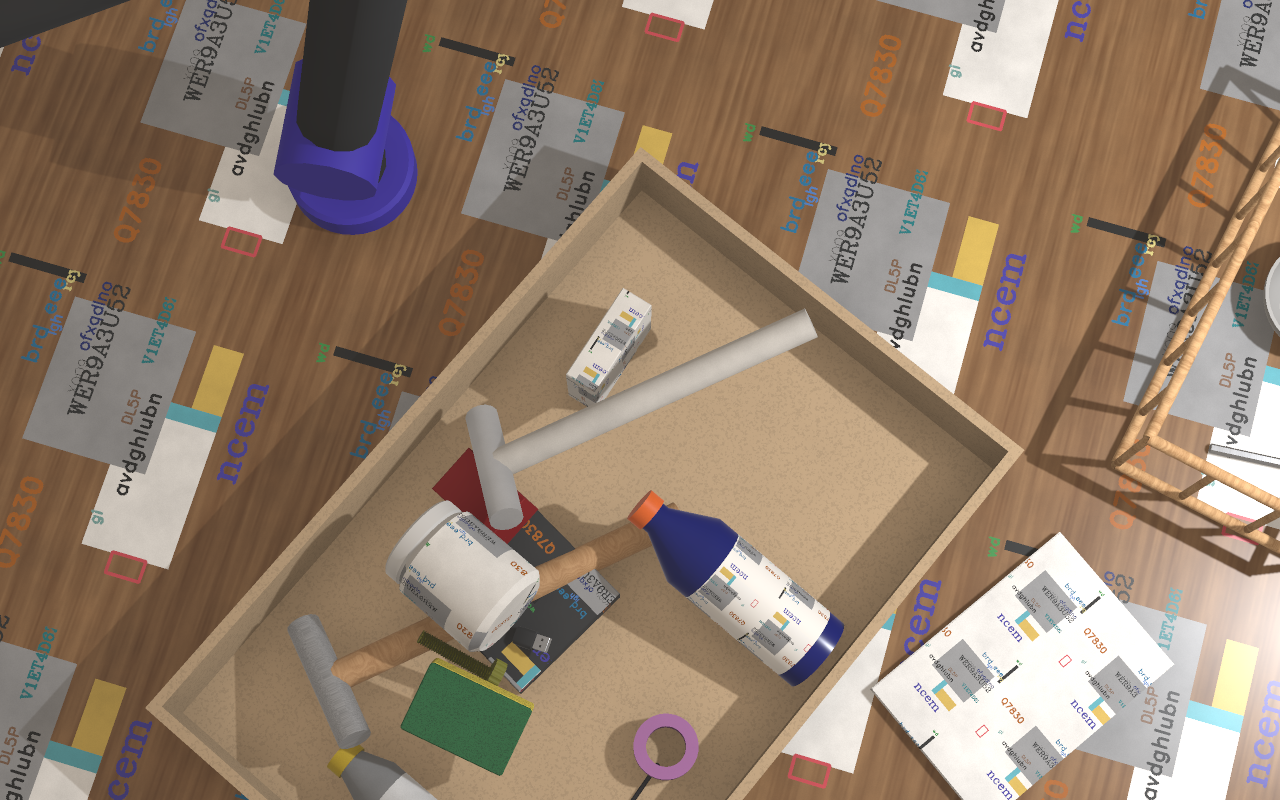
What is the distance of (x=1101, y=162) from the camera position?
169.0 cm

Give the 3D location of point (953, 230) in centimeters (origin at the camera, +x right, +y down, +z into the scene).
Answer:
(27.0, -14.6, 167.5)

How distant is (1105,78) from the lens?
1707 mm

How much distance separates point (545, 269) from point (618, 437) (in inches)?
6.14

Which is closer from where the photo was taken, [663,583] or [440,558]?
[440,558]

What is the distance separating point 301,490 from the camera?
162.3cm

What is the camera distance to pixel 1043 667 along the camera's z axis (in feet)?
5.189

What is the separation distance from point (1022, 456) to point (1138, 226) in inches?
9.04

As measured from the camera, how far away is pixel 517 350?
1647 mm

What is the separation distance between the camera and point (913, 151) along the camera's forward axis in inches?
66.59

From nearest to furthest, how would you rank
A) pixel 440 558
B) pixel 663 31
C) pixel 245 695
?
pixel 440 558 → pixel 245 695 → pixel 663 31

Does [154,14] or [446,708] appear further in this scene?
[154,14]

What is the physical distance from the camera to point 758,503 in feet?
5.310

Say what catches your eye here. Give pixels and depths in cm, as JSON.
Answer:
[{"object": "bottle", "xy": [740, 589], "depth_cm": 151.9}, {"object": "jar", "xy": [462, 575], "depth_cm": 147.9}]

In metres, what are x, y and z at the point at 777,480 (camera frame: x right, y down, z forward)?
(0.115, 0.067, 1.623)

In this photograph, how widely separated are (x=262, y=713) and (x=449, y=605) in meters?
0.212

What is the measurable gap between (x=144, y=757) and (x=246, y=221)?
1.506 feet

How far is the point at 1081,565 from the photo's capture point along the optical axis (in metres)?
1.600
